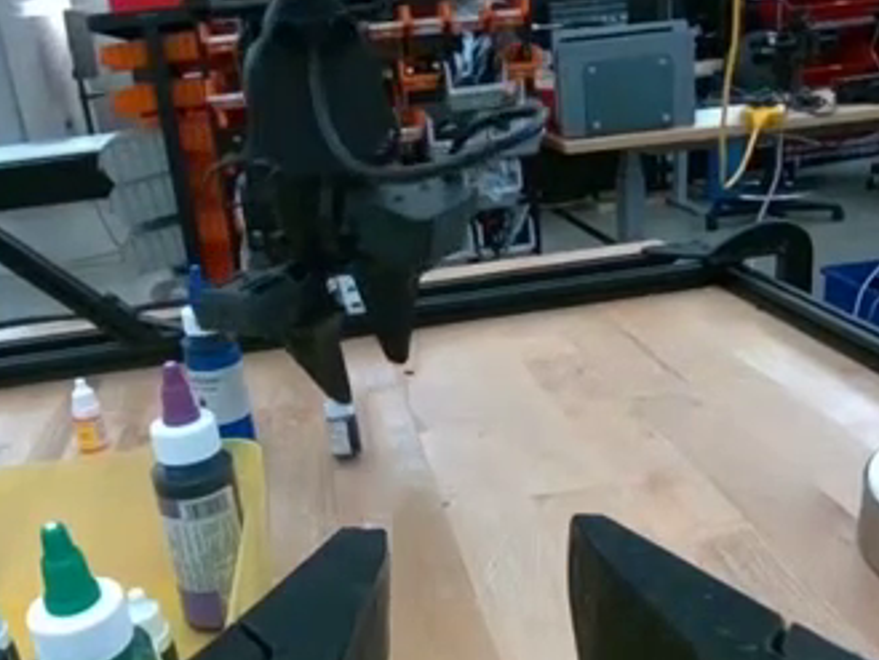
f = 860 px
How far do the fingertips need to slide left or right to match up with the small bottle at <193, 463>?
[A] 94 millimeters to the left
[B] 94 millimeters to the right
A
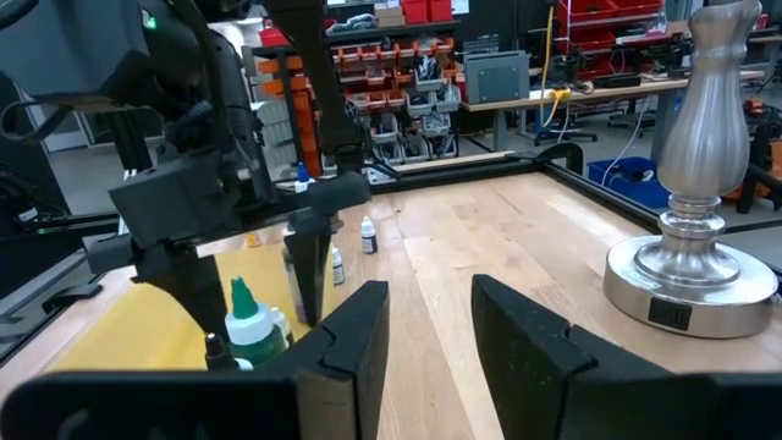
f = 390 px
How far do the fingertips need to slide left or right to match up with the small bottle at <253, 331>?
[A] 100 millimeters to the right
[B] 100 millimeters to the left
B
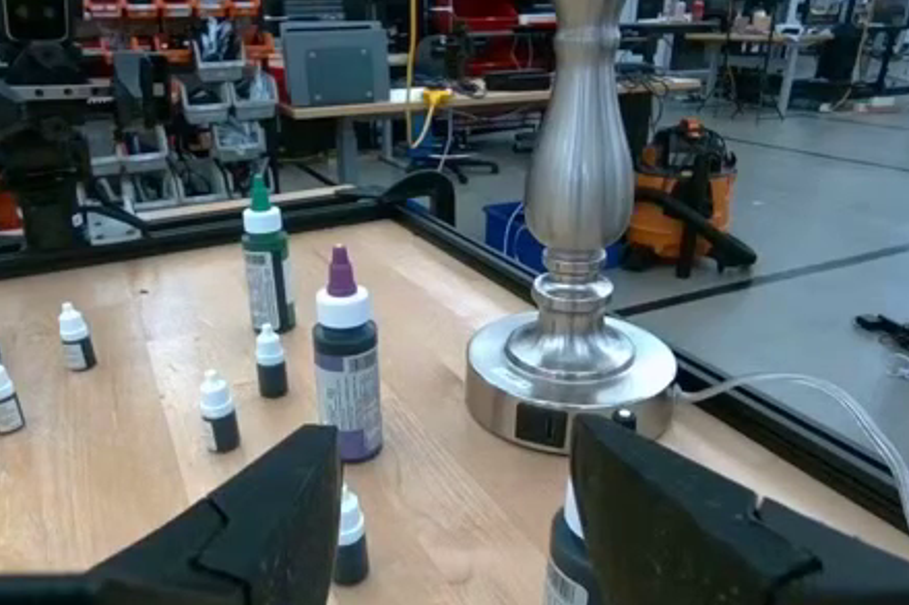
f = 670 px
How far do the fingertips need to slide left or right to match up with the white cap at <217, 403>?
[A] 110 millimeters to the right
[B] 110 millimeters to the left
B
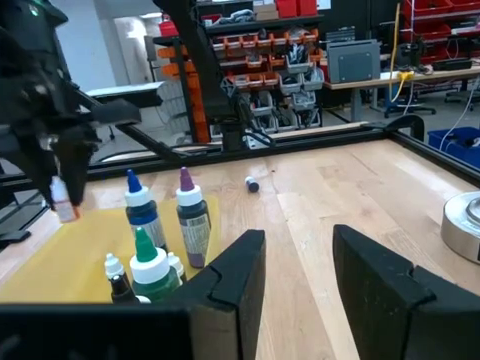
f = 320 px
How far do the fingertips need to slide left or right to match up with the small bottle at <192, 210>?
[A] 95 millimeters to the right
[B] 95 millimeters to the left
B
